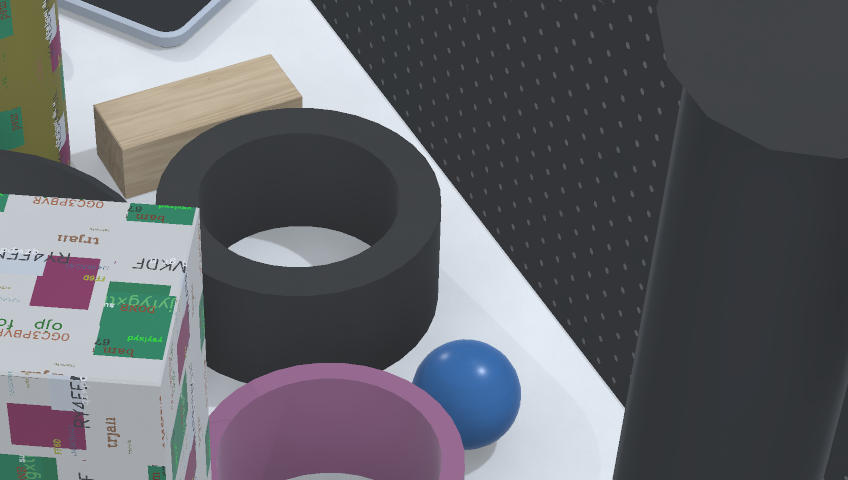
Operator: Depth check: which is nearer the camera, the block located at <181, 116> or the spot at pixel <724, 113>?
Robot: Should be the spot at pixel <724, 113>.
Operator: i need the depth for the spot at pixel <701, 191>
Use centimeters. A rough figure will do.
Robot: Depth: 58 cm.
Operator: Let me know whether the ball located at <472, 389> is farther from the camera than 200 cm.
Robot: no
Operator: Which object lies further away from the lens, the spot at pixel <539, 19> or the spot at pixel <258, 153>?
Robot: Farther: the spot at pixel <539, 19>
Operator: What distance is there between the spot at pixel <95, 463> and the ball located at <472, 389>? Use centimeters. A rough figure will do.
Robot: Approximately 22 cm.
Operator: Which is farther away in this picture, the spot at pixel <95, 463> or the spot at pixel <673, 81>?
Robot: the spot at pixel <673, 81>
